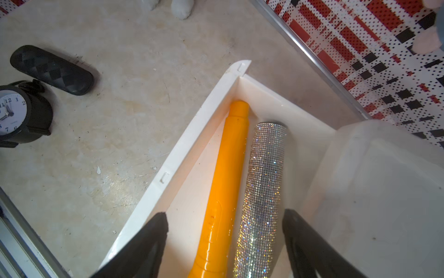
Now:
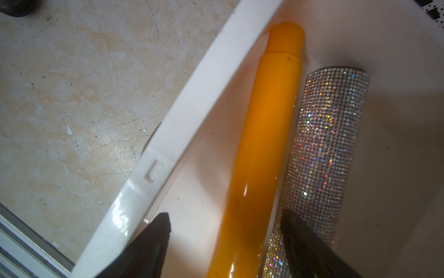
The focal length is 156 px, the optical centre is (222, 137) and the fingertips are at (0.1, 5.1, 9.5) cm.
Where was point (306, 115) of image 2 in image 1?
[254, 149]
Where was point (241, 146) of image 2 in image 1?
[216, 170]
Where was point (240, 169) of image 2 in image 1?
[214, 185]
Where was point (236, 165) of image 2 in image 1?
[212, 182]
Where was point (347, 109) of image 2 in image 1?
[275, 146]
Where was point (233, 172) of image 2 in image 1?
[211, 187]
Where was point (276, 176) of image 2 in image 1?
[237, 187]
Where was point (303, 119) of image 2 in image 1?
[253, 151]
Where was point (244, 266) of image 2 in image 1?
[216, 248]
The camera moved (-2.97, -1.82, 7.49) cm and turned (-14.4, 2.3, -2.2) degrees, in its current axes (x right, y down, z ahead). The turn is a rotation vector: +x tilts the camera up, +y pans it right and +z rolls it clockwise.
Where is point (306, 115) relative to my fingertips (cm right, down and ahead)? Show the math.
Match in image 1: (254, 149)
Lens distortion: small
With the camera's turn undone = (254, 149) rotated by (14.4, -2.3, 2.2) degrees = (248, 111)
Parallax in x = 248 - 306 = -58 px
Pixels from centre = 248 - 222 = 26 px
Depth = (focal length · move right - pixels from centre · move ahead) / parallax = (156 · (-2.97) - 26 · 7.49) / (-58) = (-463.32 - 194.74) / (-58) = -658.06 / (-58) = 11.3 cm
Right of the camera = (x - centre x) · depth / focal length = (306 - 222) · 11.3 / 156 = 6.1 cm
Down from the camera = (y - centre y) · depth / focal length = (115 - 137) · 11.3 / 156 = -1.6 cm
From the fingertips = (right, down, depth) - fingertips = (6.1, -1.6, 11.3) - (0.1, 5.1, 9.5) = (6.0, -6.7, 1.8) cm
Is that point where the fingertips would close? no
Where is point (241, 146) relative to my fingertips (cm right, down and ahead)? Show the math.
Match in image 1: (216, 170)
Lens distortion: small
With the camera's turn undone = (216, 170) rotated by (14.4, -2.3, 2.2) degrees = (209, 130)
Parallax in x = 209 - 241 = -32 px
Pixels from centre = 209 - 222 = -13 px
Depth = (focal length · move right - pixels from centre · move ahead) / parallax = (156 · (-2.97) - (-13) · 7.49) / (-32) = (-463.32 - (-97.37)) / (-32) = -365.95 / (-32) = 11.4 cm
Right of the camera = (x - centre x) · depth / focal length = (241 - 222) · 11.4 / 156 = 1.4 cm
Down from the camera = (y - centre y) · depth / focal length = (146 - 137) · 11.4 / 156 = 0.7 cm
From the fingertips = (right, down, depth) - fingertips = (1.4, 0.7, 11.4) - (0.1, 5.1, 9.5) = (1.3, -4.4, 1.9) cm
Is that point where the fingertips would close? no
